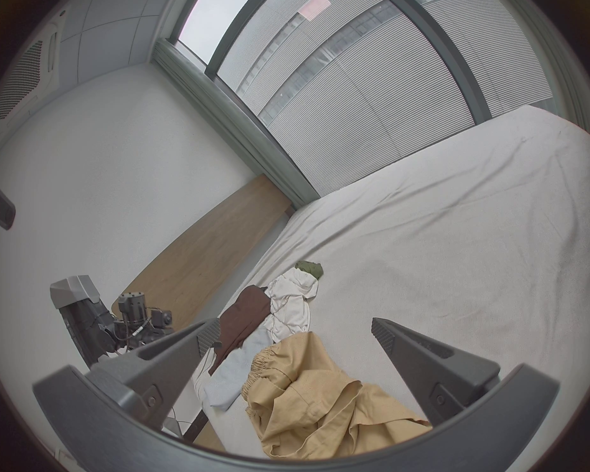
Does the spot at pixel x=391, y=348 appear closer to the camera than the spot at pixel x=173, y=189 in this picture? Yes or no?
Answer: Yes
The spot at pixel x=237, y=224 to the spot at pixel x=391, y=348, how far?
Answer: Roughly 1177 millimeters
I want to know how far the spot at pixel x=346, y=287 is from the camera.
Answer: Roughly 433 millimeters
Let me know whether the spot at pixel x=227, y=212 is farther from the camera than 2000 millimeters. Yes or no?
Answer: No
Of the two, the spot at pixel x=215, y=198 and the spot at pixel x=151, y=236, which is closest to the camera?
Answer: The spot at pixel x=151, y=236
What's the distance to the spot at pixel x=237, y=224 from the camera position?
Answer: Roughly 1139 millimeters
